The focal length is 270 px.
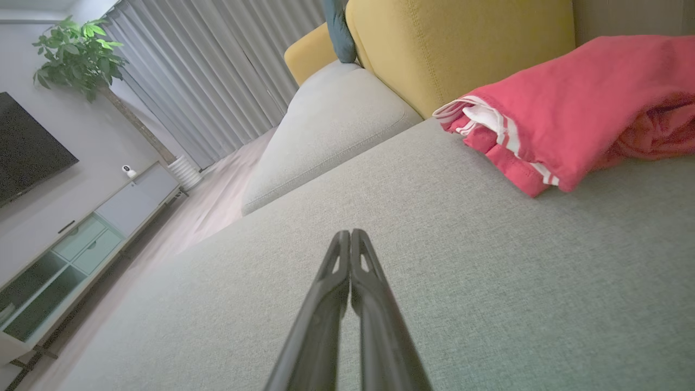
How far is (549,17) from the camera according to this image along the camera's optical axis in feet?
1.570

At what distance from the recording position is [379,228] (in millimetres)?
283

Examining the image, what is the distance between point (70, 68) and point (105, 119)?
54.7 centimetres

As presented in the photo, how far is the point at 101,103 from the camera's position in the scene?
2.887m

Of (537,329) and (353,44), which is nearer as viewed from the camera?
(537,329)

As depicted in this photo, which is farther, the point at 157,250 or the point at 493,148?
the point at 157,250

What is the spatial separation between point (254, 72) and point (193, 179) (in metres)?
1.581

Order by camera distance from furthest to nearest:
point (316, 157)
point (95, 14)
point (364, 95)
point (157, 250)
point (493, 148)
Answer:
point (95, 14) > point (157, 250) > point (364, 95) > point (316, 157) > point (493, 148)

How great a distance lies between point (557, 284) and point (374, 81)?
1.076m

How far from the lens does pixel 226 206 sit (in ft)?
6.698

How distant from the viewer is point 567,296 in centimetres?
16.4

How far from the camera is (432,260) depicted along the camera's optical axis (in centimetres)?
22.6

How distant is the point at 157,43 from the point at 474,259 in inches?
172.41

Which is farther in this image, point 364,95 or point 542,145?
point 364,95

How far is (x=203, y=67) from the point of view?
10.942 feet

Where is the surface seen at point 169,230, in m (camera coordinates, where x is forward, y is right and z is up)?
(2.384, -1.606, -0.120)

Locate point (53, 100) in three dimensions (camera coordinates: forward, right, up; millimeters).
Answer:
(2416, -2843, 1125)

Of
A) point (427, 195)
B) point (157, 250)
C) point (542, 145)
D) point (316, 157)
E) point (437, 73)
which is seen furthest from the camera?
point (157, 250)

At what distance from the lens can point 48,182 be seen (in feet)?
7.046

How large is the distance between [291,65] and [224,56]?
1.279m

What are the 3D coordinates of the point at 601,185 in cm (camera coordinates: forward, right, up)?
(20.1, 19.6, 2.4)

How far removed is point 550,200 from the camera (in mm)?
212

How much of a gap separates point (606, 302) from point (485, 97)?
0.203 metres
